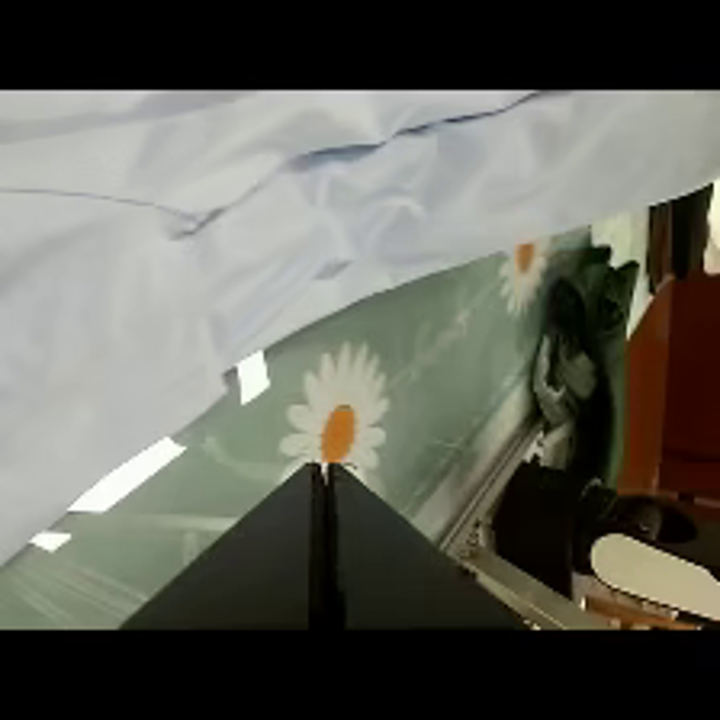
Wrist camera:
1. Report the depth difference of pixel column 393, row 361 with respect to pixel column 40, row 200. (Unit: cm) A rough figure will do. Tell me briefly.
About 25 centimeters further away.
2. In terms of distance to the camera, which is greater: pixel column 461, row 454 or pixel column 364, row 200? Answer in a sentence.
Pixel column 461, row 454 is deeper.
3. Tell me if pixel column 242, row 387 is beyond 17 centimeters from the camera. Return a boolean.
true
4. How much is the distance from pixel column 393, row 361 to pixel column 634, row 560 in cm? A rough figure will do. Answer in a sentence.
My estimate is 28 centimeters.
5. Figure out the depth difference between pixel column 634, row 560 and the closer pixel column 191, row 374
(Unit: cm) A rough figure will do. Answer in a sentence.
My estimate is 26 centimeters.
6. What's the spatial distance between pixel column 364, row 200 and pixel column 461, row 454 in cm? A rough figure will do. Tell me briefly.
27 centimeters
